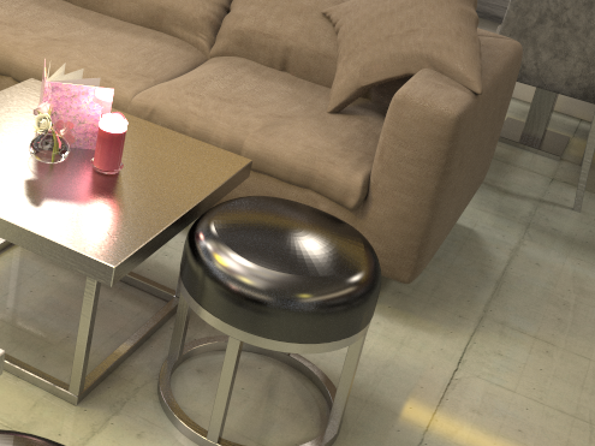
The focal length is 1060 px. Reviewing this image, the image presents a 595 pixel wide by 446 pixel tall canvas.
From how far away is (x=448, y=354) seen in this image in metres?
2.81

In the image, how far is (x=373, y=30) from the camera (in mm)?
2929

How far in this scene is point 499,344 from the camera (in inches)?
114

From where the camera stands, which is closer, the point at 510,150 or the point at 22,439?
the point at 22,439

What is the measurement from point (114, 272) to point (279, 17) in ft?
4.50

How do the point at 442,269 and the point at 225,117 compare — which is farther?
the point at 442,269

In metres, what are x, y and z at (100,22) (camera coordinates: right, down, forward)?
(-0.62, -0.63, 3.30)

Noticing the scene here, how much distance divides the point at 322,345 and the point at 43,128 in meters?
0.75

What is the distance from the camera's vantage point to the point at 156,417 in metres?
2.32

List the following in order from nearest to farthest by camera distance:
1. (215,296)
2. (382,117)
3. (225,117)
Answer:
(215,296)
(225,117)
(382,117)

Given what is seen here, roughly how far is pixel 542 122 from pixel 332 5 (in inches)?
54.6

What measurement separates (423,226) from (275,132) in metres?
0.46

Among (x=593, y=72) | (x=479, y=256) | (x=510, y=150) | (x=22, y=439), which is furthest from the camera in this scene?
(x=510, y=150)

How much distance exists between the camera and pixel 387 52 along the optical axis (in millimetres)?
2887

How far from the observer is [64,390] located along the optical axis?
2.29m

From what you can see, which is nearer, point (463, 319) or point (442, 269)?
point (463, 319)

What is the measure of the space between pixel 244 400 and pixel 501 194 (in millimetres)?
1653

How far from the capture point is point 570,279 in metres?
3.33

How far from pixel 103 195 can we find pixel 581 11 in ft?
6.35

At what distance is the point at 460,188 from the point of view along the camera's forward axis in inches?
115

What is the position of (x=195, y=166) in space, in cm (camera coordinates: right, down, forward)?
(-24, -13, 249)

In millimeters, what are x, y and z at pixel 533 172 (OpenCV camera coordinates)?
(863, -192, 4025)

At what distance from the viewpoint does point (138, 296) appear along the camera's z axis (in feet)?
8.89
